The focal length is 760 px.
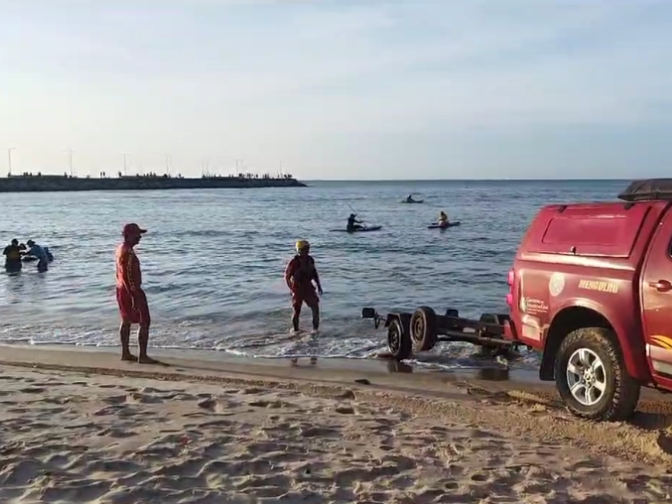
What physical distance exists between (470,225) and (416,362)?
3608cm

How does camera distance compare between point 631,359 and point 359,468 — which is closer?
point 359,468

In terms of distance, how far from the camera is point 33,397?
6884 millimetres

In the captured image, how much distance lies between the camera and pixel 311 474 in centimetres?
473

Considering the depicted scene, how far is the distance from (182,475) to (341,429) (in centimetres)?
152

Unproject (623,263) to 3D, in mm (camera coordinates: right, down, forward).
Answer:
(2226, 90, 5858)

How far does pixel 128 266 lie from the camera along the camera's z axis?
9.93 meters

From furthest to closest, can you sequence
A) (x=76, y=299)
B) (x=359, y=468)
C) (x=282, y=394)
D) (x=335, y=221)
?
1. (x=335, y=221)
2. (x=76, y=299)
3. (x=282, y=394)
4. (x=359, y=468)

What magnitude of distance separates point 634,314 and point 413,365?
4.48 m

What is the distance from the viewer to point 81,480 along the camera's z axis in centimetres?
458

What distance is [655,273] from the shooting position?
558 centimetres

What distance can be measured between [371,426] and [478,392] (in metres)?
2.35

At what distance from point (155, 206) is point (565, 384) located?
7572cm

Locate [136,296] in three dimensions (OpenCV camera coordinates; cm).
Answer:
(-260, 58, 1001)

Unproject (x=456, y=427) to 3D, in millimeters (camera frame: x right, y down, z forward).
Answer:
(960, 1393, 6033)

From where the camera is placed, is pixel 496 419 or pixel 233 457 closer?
pixel 233 457

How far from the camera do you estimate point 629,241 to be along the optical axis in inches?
233

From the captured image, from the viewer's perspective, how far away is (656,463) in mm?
5074

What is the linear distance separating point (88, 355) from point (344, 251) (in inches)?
745

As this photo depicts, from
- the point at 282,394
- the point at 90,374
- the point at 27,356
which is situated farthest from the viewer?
the point at 27,356

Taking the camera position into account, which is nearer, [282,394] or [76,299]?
[282,394]

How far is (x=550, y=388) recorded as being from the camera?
825 centimetres

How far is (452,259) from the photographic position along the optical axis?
84.9 ft
